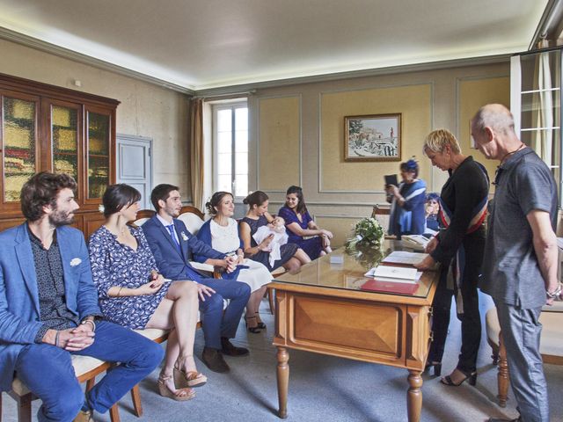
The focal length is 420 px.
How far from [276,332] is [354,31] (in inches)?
161

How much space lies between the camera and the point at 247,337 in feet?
10.5

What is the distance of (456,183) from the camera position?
2.23 m

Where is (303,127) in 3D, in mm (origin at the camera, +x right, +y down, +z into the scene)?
(345, -1330, 6672)

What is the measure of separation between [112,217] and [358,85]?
486 centimetres

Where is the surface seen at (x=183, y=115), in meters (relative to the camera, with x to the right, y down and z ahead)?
(-1.74, -1.69, 7.39)

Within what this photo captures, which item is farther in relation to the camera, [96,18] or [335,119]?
[335,119]

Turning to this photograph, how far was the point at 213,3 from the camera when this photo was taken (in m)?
4.19

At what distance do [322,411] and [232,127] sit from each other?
19.7 feet

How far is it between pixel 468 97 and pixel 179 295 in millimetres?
5029

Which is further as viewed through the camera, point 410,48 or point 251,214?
point 410,48

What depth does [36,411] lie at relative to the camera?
84.3 inches

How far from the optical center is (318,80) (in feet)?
21.1

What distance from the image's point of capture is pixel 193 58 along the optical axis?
19.6ft

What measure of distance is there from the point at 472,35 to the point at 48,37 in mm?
5190

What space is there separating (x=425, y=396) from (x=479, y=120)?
4.89ft

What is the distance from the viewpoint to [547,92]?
4.09 meters

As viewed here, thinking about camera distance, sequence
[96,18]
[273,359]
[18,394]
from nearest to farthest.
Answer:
[18,394] < [273,359] < [96,18]

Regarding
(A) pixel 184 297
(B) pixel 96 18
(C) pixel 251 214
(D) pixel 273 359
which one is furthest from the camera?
(B) pixel 96 18

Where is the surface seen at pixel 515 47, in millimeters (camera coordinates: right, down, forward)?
(3043, -2126, 5434)

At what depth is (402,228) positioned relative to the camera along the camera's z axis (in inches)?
139

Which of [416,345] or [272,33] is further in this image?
[272,33]

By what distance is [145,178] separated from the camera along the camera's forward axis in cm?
656
